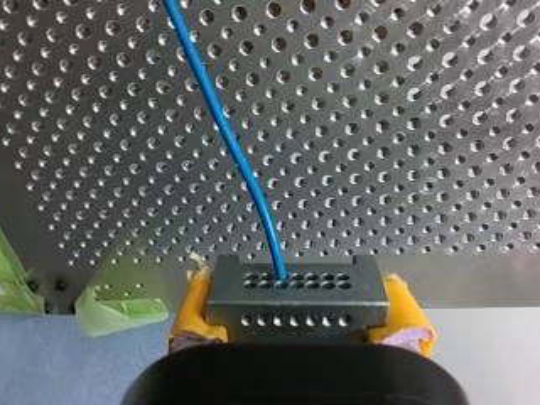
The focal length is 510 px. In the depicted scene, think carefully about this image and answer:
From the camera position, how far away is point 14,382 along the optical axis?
0.596 m

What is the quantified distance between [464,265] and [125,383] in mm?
400

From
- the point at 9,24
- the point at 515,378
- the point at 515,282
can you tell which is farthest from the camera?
the point at 515,378

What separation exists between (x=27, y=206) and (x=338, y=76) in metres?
0.270

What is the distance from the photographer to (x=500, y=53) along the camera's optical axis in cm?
29.4

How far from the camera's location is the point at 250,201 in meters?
0.384

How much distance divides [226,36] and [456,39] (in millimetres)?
135

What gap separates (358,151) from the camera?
34.6cm

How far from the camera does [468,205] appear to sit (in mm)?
359

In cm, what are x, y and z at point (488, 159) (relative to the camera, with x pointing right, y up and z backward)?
(14.7, 2.9, -33.7)

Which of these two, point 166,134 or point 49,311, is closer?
point 166,134

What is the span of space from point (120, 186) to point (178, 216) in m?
0.048

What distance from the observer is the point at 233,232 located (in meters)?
0.404

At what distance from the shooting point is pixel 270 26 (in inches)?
11.98

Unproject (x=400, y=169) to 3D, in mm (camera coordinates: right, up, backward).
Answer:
(91, 23, -350)

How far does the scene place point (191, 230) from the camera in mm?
409

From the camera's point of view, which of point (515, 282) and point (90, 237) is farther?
point (90, 237)
